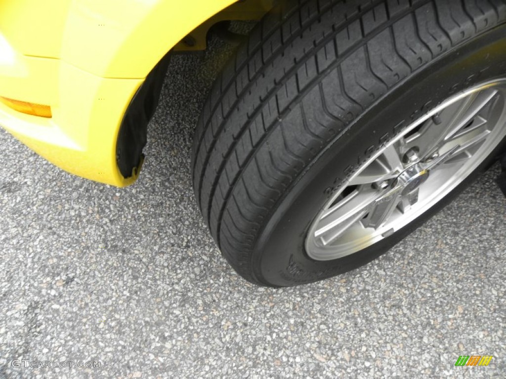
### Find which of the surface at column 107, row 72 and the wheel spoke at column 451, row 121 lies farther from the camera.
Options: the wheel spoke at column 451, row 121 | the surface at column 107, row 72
the wheel spoke at column 451, row 121

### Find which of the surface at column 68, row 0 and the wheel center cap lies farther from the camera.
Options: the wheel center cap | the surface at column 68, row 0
the wheel center cap

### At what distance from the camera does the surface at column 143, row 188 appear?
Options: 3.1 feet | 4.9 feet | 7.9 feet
4.9 feet

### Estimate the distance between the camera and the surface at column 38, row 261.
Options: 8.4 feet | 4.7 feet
4.7 feet

